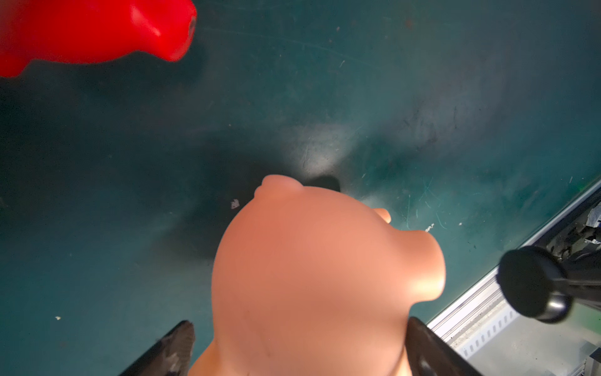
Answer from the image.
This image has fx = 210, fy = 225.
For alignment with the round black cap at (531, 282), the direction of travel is right.
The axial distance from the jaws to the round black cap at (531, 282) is 1.7 centimetres.
